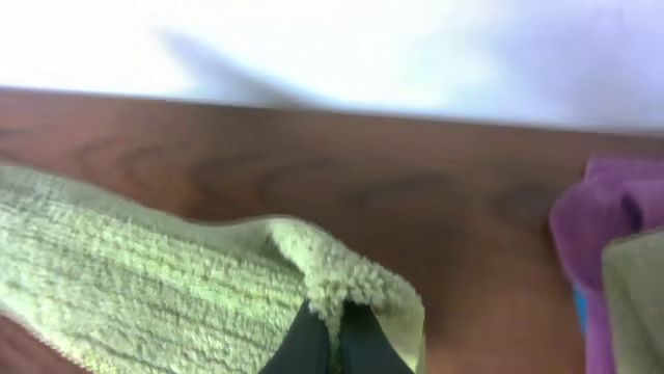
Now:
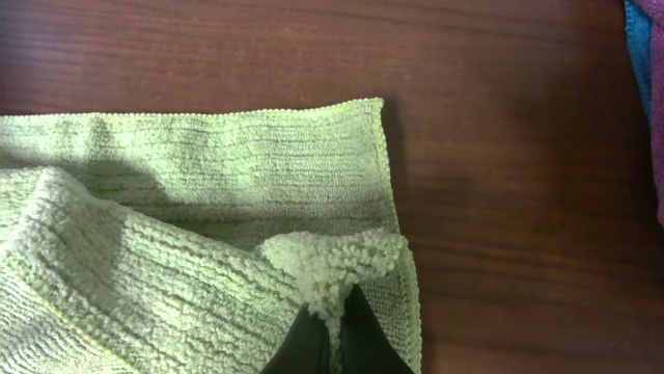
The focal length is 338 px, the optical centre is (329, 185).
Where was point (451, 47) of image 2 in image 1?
[464, 287]
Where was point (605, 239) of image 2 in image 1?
out of view
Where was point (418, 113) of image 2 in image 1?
[444, 331]
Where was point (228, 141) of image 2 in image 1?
hidden
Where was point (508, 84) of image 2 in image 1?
[499, 317]
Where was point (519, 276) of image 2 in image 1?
out of view
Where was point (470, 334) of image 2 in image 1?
out of view
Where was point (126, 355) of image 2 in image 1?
out of view
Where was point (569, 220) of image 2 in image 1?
out of view
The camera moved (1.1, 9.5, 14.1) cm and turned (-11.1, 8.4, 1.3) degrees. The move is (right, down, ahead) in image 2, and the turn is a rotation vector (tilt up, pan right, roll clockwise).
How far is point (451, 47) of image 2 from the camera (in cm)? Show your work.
Same point in image 1: (464, 287)
Lens distortion: small
With the camera's turn undone = (464, 287) rotated by (11.1, -8.4, -1.3) degrees = (407, 213)
Disparity in y = 213 - 47 = 166 px
Pixels from centre = 213 - 185 = 28 px
Depth = (focal length · move down - pixels from centre · move ahead) / disparity = (338 · 9.5 - 28 · 14.1) / 166 = (3211 - 394.8) / 166 = 2816.2 / 166 = 17.0 cm
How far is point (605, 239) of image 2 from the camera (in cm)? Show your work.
Same point in image 1: out of view, so can't triangulate
Depth by eye ≈ 13.7 cm
